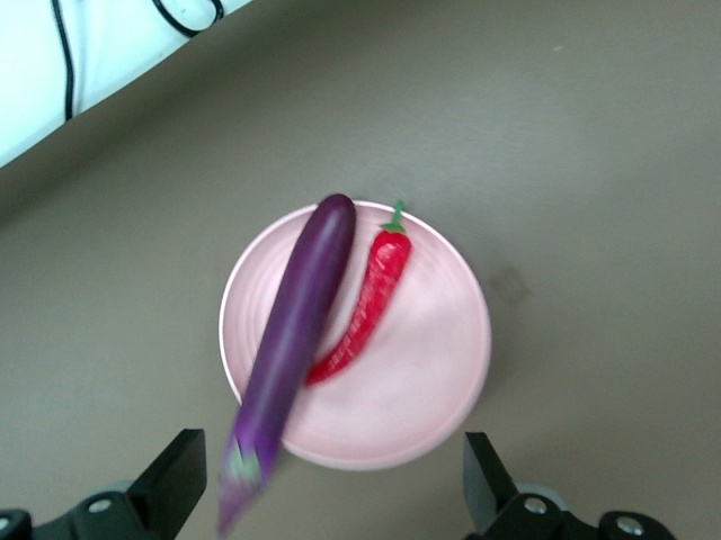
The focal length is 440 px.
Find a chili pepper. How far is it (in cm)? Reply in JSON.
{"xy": [370, 309], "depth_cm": 31.4}
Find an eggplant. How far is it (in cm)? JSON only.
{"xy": [291, 350], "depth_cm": 30.2}
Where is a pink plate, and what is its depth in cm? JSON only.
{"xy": [427, 371], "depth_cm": 33.4}
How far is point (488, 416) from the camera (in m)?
0.335
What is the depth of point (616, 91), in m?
0.302
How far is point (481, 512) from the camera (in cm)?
12.4
